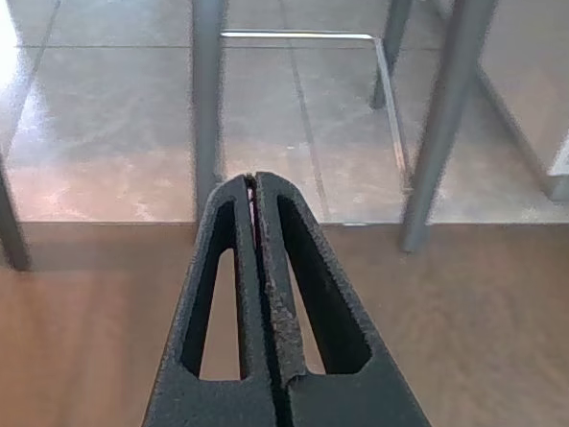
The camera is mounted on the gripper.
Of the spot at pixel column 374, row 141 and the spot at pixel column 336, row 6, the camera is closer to the spot at pixel column 374, row 141.
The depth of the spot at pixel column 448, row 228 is 1162 millimeters.
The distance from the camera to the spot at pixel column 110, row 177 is 1167 millimeters.
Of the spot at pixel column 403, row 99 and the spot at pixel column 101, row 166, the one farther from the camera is the spot at pixel column 403, row 99.
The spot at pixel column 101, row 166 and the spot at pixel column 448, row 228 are 666 millimeters apart.
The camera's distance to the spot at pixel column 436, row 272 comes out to 1082 millimeters.
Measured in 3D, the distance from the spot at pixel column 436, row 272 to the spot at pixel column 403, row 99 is 517 millimeters.
